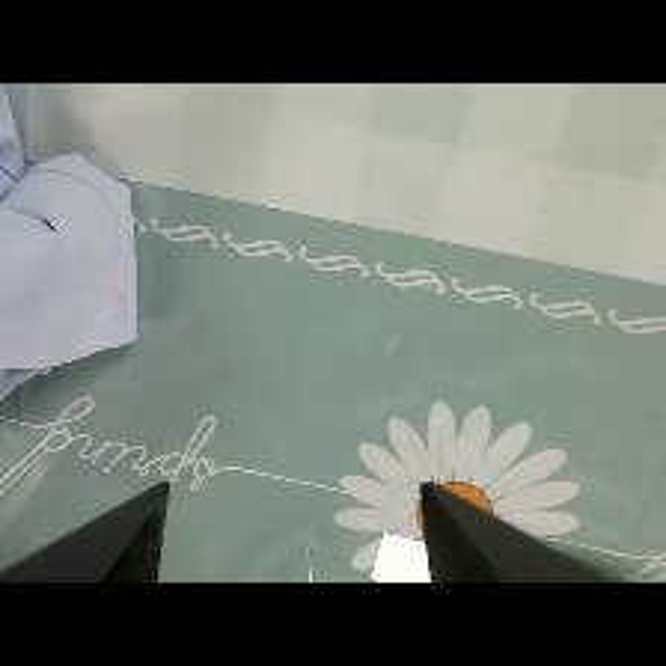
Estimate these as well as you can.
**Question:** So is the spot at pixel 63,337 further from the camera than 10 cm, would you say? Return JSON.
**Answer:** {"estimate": true}

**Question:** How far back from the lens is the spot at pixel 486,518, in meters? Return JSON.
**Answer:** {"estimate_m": 0.168}

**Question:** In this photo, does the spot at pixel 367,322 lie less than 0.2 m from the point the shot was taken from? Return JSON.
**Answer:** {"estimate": false}

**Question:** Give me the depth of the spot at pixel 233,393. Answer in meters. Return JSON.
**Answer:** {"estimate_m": 0.343}

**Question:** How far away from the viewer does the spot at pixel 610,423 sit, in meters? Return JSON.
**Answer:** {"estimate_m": 0.324}

